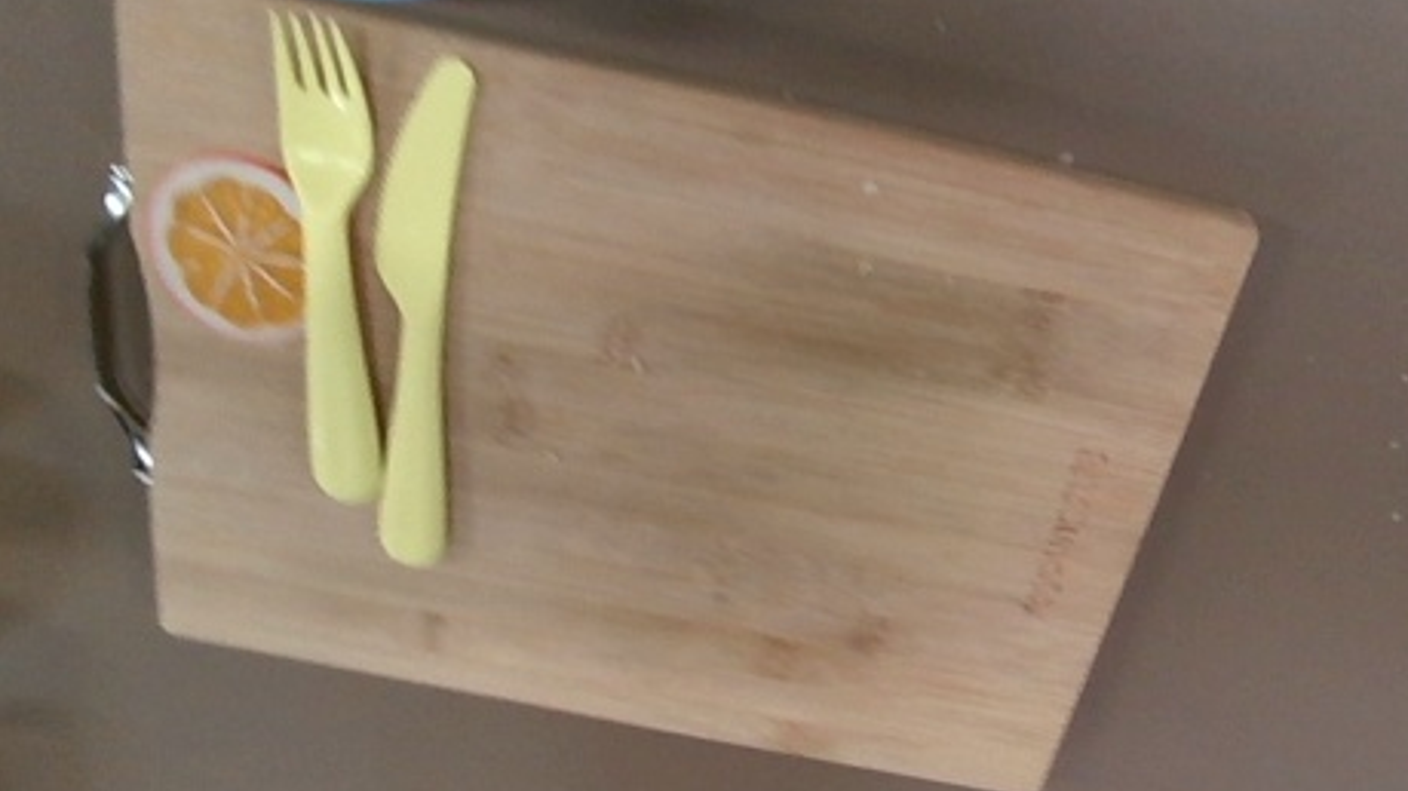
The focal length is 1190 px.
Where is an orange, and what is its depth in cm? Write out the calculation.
Pixel: (225, 240)
Edges: (151, 248), (302, 248)
Size in pixels = 302 − 151 = 151 px
Real size ≈ 4.7 cm
Distance = focal length × real size ÷ size in pixels = 1190 × 4.7 ÷ 151 = 37.0 cm
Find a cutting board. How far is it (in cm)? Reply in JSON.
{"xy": [820, 393], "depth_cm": 37.6}
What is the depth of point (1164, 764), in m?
0.461
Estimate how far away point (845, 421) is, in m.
0.381
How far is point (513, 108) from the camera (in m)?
0.336
